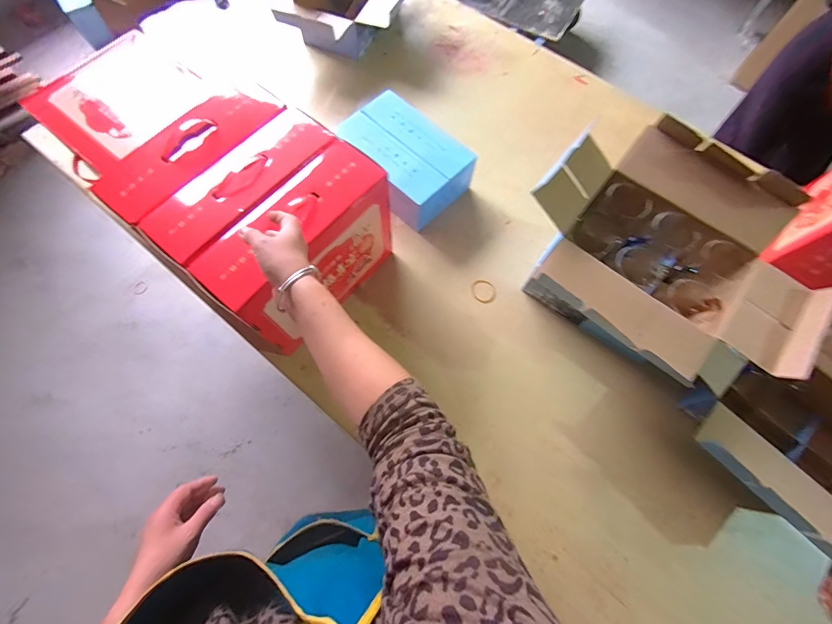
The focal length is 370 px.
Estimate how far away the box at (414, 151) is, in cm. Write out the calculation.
Endpoints: (365, 104), (451, 204)
Physical size ≈ 32.4 cm
Size in pixels = √((451 - 365)² + (204 - 104)²) = 132 px
Distance = focal length · physical size / size in pixels = 370 · 32.4 / 132 = 90.8 cm
